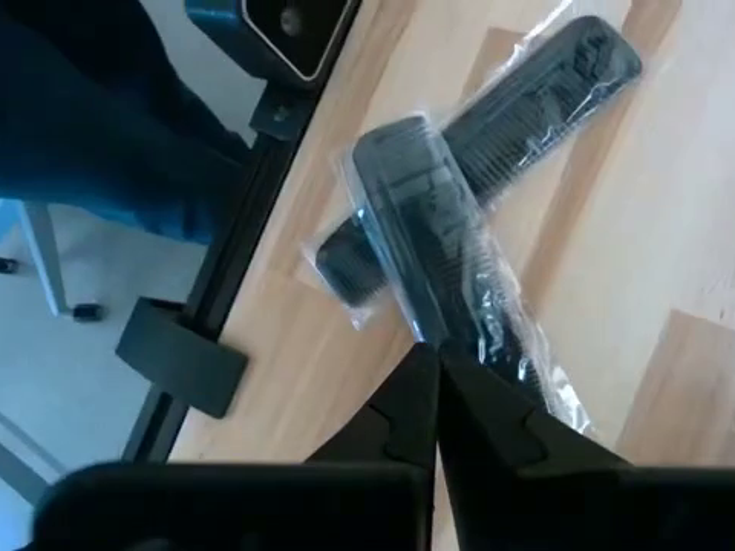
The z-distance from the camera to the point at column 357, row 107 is 19 cm.
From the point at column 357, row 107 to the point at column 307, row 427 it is 12 cm.
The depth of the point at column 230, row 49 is 17 cm.
